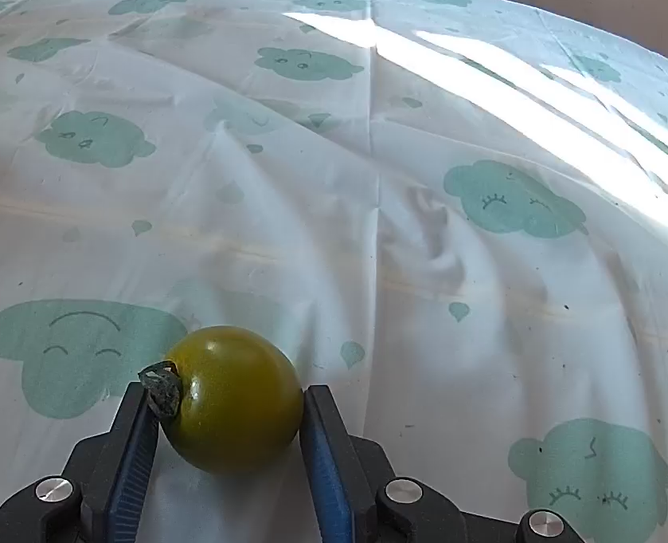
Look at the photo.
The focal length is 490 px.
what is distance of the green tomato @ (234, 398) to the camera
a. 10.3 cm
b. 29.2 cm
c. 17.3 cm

a

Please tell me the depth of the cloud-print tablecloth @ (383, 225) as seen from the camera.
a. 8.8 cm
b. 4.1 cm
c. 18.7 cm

c

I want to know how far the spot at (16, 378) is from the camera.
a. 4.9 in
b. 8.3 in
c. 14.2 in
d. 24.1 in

a

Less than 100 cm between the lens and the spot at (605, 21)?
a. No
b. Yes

b

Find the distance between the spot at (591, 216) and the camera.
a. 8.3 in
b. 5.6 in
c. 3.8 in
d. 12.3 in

a

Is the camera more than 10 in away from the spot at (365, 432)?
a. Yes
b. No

b

